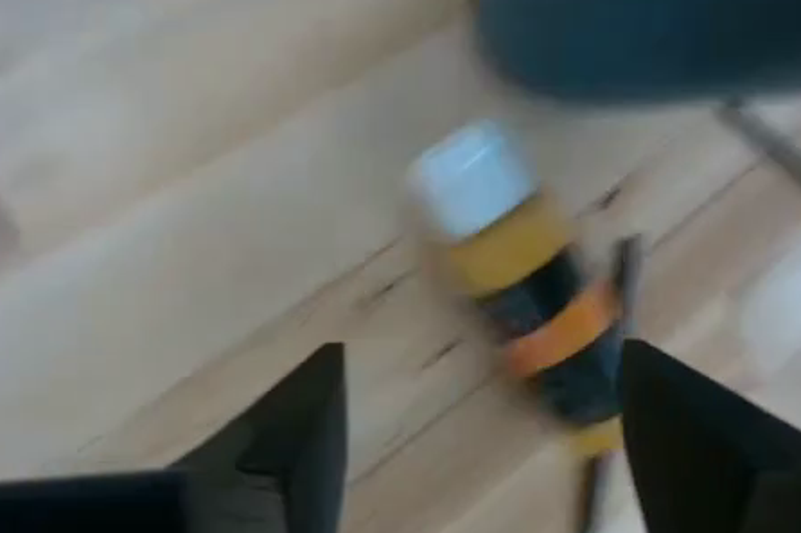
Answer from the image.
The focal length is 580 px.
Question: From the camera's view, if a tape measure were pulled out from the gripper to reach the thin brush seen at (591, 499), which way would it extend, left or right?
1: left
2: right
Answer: 2

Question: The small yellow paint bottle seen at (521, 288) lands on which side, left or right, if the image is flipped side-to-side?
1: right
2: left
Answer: 2

